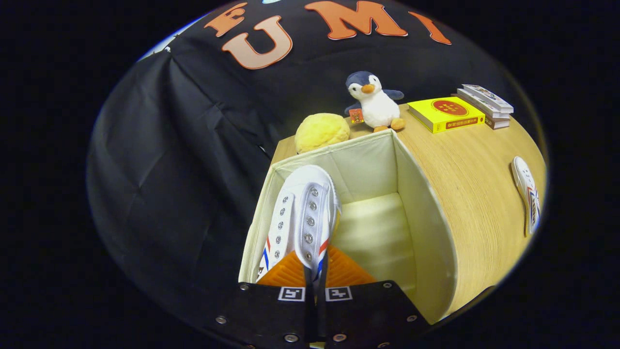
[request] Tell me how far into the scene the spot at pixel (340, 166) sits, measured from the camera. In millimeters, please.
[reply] 233 millimeters from the camera.
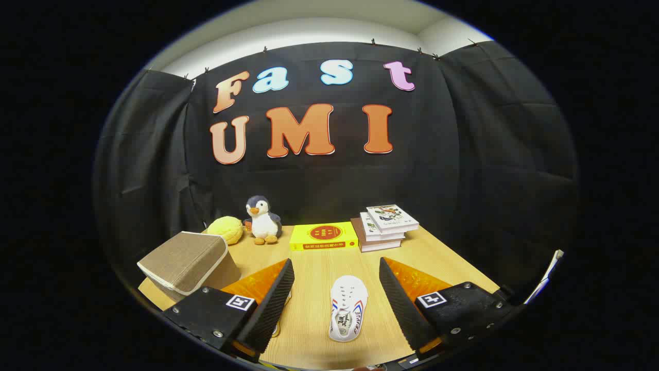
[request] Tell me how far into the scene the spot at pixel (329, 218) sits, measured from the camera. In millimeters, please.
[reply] 924 millimeters from the camera.
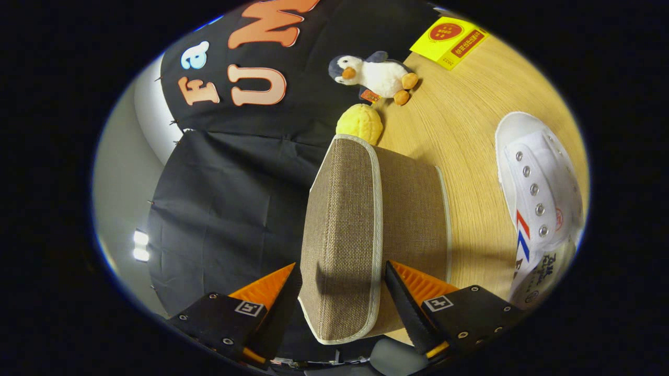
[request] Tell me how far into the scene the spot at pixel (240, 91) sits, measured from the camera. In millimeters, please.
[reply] 606 millimeters from the camera.
